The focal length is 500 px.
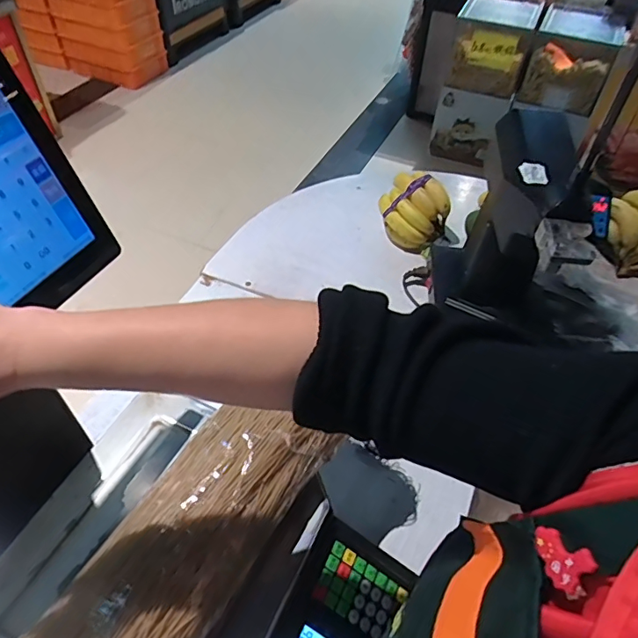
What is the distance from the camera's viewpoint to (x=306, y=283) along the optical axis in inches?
39.67

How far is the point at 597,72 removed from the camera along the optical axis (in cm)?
169.4

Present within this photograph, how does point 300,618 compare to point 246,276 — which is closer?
point 300,618

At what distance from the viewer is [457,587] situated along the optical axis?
319mm

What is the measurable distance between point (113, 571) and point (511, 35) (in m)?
2.197

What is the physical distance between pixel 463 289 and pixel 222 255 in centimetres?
48.6

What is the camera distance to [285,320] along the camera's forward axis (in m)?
0.330

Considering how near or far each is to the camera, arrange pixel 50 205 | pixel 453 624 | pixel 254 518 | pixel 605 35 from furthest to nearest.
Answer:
pixel 605 35 > pixel 254 518 > pixel 50 205 > pixel 453 624

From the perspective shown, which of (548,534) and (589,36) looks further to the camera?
(589,36)

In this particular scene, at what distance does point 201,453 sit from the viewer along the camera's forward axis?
20.64 inches

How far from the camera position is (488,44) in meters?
2.102

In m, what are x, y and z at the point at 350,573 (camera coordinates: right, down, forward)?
(0.036, 0.296, 0.578)

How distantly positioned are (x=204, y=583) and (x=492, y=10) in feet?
6.813

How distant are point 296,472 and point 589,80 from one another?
1834 millimetres

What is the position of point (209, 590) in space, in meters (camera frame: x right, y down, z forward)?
(-0.099, 0.245, 0.449)

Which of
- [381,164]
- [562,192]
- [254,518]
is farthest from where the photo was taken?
[381,164]

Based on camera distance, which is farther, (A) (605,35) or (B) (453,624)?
(A) (605,35)

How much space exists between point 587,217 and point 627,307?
299mm

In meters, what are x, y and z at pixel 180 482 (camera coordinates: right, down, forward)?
(-0.140, 0.166, 0.502)

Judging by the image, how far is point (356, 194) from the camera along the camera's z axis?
3.978 ft

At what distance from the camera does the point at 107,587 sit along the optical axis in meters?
0.433

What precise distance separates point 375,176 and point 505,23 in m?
1.119

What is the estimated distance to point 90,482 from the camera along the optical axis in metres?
0.577
